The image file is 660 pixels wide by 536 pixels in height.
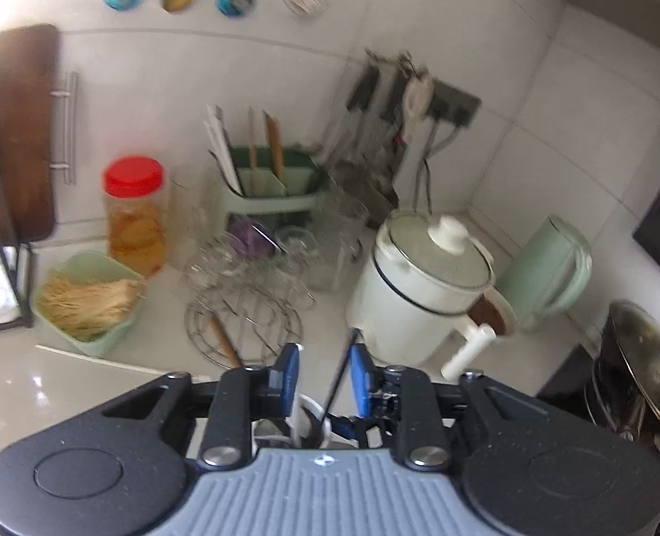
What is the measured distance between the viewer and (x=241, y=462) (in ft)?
0.184

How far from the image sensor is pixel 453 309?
0.448 meters

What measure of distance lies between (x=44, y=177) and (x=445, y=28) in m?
0.758

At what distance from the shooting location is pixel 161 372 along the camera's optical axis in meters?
0.398

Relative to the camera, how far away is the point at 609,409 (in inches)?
17.83

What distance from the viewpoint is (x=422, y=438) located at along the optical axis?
0.212ft

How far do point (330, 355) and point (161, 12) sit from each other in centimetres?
55.3

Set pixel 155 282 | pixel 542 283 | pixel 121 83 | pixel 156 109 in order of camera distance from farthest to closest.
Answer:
1. pixel 542 283
2. pixel 155 282
3. pixel 156 109
4. pixel 121 83

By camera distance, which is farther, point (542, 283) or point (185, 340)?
point (542, 283)

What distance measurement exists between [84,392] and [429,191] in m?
0.898

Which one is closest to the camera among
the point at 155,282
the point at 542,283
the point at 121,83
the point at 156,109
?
the point at 121,83

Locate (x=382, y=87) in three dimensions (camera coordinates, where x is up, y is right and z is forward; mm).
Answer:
(309, 91, 543)

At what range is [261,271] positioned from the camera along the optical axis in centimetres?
49.0

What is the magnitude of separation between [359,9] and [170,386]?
0.615 meters

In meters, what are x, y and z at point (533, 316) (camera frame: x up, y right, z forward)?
(-0.106, 0.453, 0.685)

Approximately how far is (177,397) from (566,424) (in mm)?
94

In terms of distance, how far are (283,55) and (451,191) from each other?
0.669 meters

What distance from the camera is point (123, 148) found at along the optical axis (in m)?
0.445

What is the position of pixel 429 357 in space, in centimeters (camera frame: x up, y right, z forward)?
(-15.1, 16.9, 56.5)

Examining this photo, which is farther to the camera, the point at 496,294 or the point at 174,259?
the point at 496,294

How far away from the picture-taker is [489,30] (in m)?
0.619

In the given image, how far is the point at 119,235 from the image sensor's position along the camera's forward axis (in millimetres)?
442

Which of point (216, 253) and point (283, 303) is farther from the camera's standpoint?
point (283, 303)
